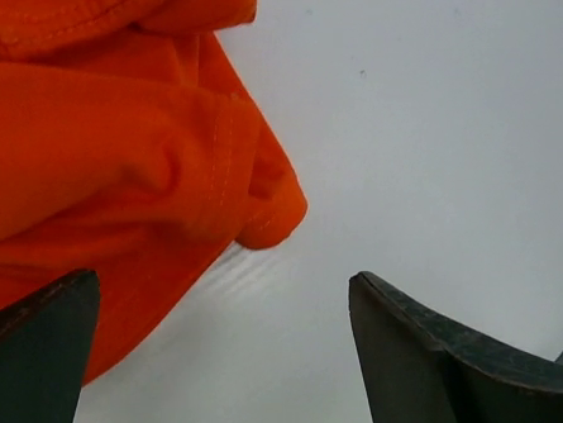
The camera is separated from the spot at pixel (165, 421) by 20.8 centimetres.
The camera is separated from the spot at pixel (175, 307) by 21.1 centimetres.
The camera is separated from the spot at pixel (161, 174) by 16.8 centimetres.
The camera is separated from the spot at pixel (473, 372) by 6.9 centimetres.
